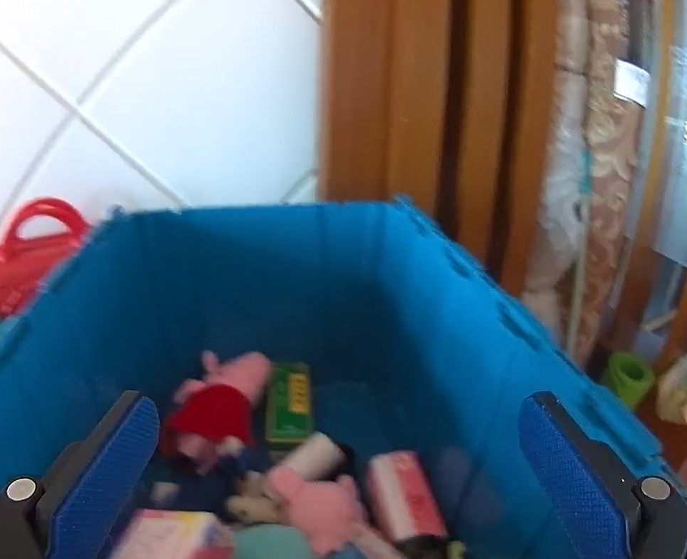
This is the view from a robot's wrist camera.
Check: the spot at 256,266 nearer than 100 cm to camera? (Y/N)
Y.
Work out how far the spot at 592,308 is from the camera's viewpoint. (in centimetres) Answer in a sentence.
The range from the camera to the spot at 592,308 is 101.7 cm.
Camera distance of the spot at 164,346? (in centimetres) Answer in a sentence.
In this image, the depth of the spot at 164,346 is roughly 57.5 cm.
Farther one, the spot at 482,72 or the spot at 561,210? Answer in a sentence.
In this photo, of the spot at 482,72 and the spot at 561,210, the more distant one is the spot at 561,210.
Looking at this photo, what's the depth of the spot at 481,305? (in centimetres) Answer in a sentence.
The depth at the spot at 481,305 is 35.0 cm.
